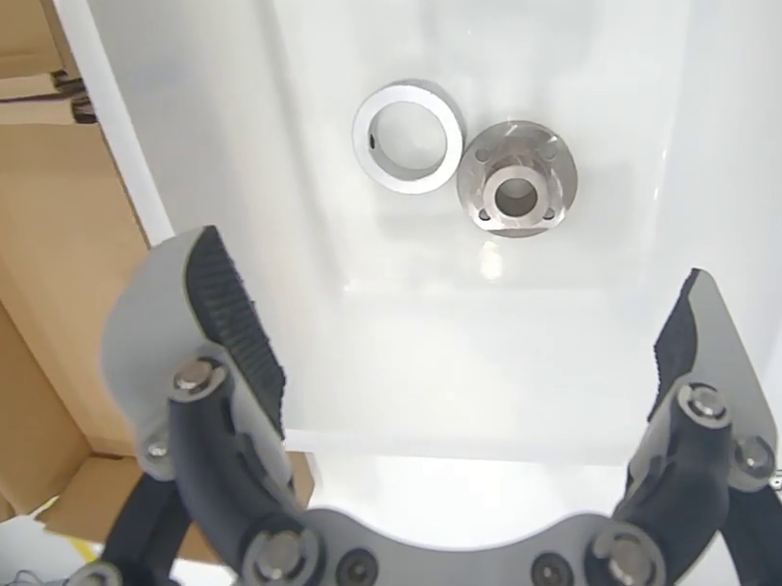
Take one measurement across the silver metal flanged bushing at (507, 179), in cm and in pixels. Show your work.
Actual size ~ 5.5 cm
Edge pixels: (457, 179), (577, 179)
Apparent size = 577 - 457 = 120 px
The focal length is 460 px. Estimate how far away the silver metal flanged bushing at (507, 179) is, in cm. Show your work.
Depth = focal length * actual size / apparent size = 460 * 5.5 / 120 = 21.1 cm
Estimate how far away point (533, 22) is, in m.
0.188
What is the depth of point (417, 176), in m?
0.215
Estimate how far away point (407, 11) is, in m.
0.193
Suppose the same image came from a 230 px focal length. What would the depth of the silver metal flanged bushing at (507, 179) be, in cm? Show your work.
Depth = focal length * actual size / apparent size = 230 * 5.5 / 120 = 10.5 cm
